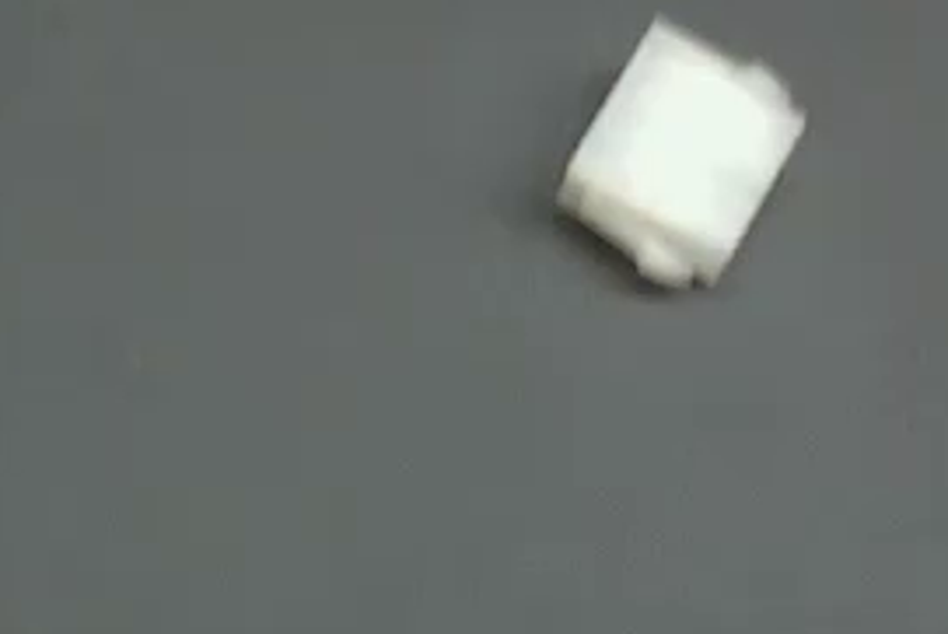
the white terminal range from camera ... 27.6 cm
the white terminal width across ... 2.4 cm
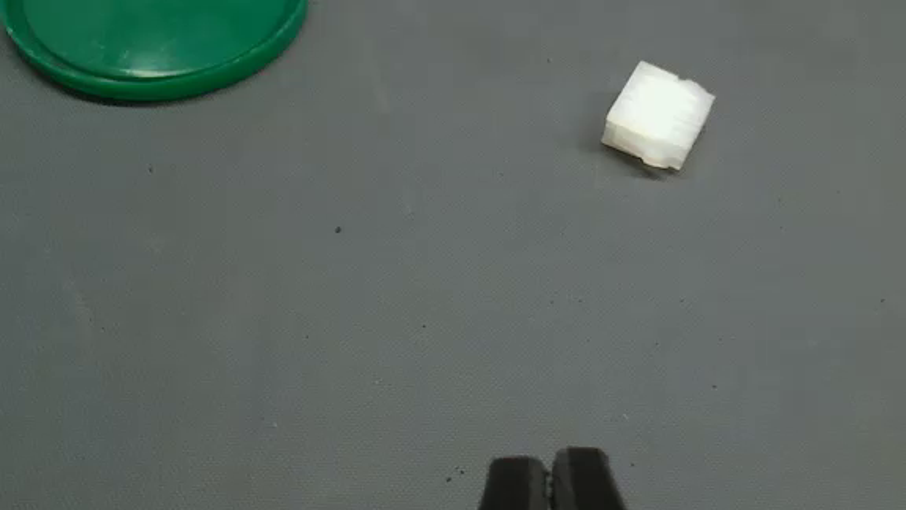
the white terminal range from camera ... 26.8 cm
